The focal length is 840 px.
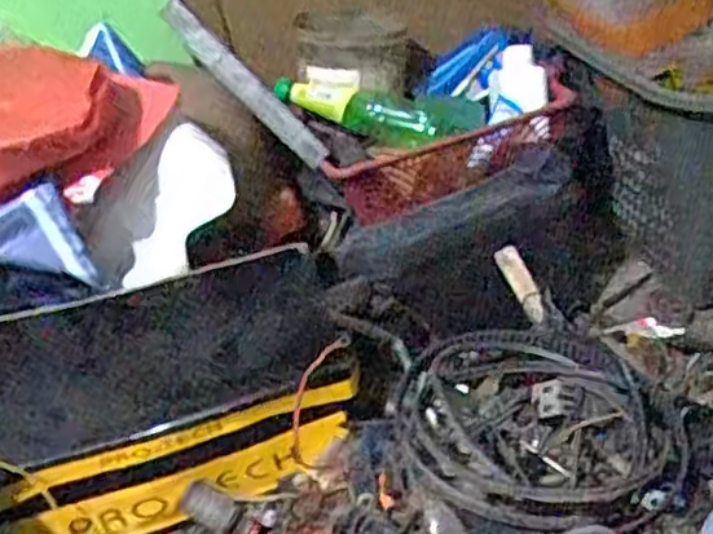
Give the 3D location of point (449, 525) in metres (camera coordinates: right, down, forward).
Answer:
(0.094, 0.259, 0.833)

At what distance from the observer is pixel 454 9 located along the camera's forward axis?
4.255 feet

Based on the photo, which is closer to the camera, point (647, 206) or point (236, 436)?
point (236, 436)

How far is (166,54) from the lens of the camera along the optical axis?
1002 mm

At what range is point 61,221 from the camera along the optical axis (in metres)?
0.793

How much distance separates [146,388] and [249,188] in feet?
0.931

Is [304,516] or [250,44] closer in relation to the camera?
[304,516]

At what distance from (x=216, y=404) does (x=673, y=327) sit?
0.617 meters

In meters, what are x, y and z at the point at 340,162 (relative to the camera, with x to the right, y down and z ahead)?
(-0.015, -0.127, 1.045)

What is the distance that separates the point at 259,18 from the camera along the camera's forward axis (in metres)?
1.090

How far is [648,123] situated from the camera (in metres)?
1.012

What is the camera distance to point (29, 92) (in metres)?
0.809

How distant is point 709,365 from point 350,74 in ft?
1.907

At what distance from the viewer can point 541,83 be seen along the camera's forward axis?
104.4cm

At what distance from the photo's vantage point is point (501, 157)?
1071mm

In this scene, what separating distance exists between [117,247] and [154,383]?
14.7 centimetres

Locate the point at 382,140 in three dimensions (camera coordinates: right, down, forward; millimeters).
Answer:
(35, -157, 1057)

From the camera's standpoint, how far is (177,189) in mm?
870

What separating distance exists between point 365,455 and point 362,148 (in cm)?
37.1

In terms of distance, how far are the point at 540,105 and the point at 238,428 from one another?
0.532 metres

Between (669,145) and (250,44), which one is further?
(250,44)
